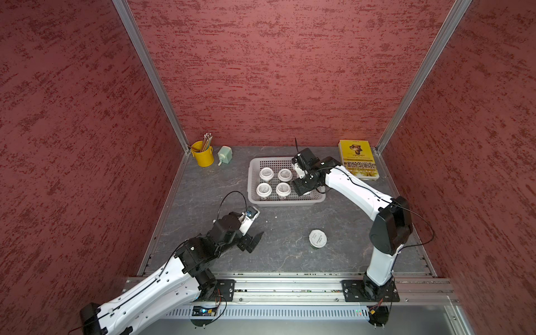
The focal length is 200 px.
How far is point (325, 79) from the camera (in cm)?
93.6
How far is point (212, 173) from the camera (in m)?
1.108
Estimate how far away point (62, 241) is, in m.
0.536
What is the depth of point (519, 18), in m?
0.561
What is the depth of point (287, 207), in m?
0.977
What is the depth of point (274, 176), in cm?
100.6
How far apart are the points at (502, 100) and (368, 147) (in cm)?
61.5
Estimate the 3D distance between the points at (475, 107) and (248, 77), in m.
0.859
